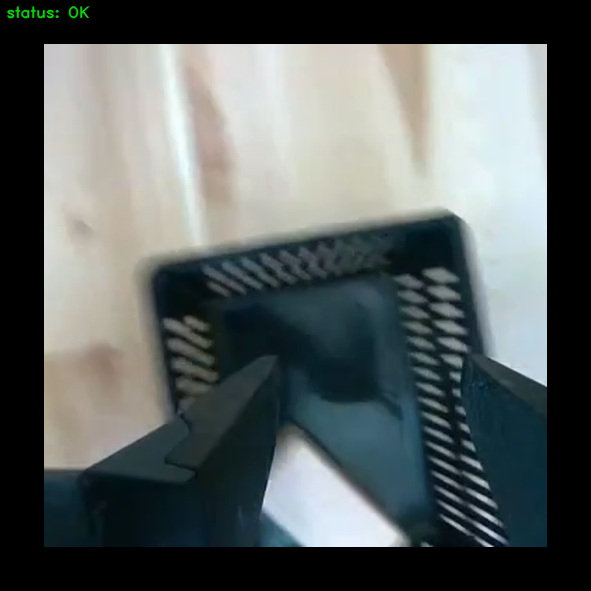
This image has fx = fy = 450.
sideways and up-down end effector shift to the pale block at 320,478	left by 1.6 cm and down by 7.0 cm
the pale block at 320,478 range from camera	17.6 cm
